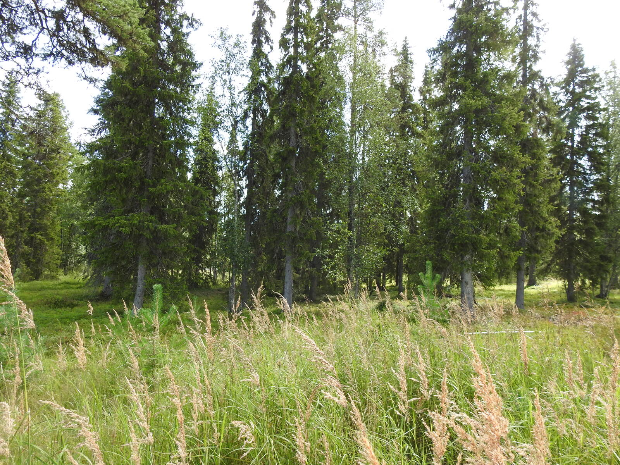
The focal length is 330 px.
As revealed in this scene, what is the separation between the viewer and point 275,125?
1599cm

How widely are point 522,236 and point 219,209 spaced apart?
16.4m

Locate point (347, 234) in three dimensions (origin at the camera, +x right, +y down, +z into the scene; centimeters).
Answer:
(171, 8, 1527)

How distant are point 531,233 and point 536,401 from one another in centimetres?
1839

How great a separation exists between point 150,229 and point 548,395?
37.7 feet

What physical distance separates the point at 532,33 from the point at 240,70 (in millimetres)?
15575

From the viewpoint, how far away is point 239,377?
3.32 meters

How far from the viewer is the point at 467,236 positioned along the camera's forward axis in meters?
11.5

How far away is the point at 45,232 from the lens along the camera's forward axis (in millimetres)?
26438

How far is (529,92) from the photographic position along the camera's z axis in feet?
56.5

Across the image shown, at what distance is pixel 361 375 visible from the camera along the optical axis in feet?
10.7

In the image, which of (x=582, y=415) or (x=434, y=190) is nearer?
(x=582, y=415)

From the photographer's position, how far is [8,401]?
2.90 metres

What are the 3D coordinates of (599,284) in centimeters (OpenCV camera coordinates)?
(1672, 299, 1914)

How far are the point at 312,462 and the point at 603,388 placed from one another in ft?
7.06

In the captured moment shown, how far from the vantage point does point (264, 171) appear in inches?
639

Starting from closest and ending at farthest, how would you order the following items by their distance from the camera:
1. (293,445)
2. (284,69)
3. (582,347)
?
(293,445) < (582,347) < (284,69)

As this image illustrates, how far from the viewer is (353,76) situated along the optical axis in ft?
53.3

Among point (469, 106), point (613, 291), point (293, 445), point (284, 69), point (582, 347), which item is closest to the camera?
point (293, 445)

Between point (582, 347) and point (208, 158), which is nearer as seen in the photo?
point (582, 347)

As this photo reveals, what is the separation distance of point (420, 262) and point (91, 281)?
15641 millimetres

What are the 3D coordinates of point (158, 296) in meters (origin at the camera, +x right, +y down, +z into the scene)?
(-2.03, 0.86, 4.45)
